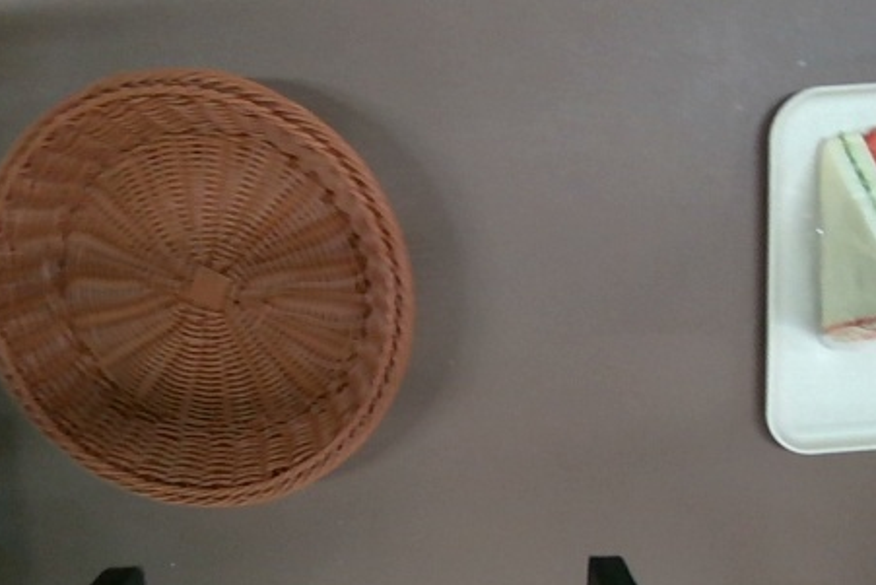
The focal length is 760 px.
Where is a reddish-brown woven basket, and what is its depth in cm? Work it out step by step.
Position in the image: (195, 284)
Opposite edges: (194, 70), (194, 504)
Span in the image = 504 − 70 = 434 px
Real span ≈ 29.2 cm
Distance from the camera = focal length × real span ÷ span in the image = 760 × 29.2 ÷ 434 = 51.1 cm
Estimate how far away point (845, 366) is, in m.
0.554
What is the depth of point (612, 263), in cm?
54.1
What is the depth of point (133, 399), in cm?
55.1
